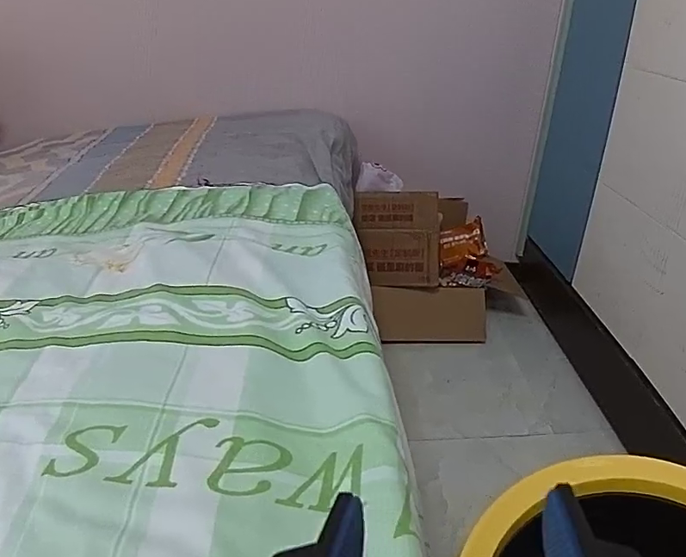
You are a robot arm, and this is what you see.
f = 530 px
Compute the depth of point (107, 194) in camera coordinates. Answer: 81.1 cm.
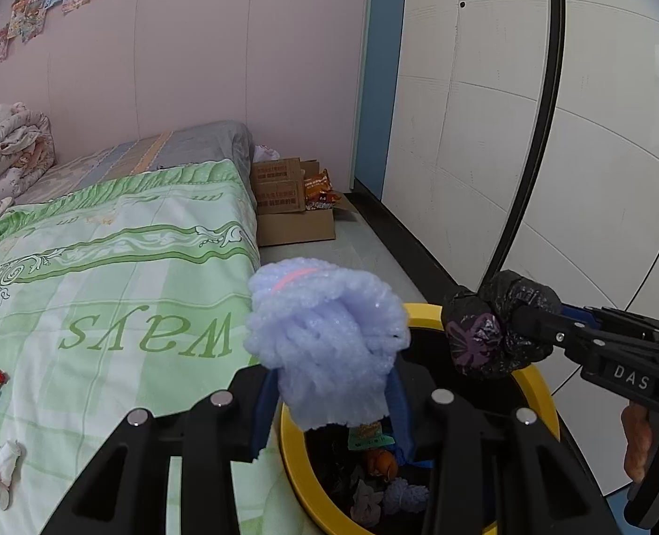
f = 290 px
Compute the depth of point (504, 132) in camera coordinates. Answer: 60.5 cm.
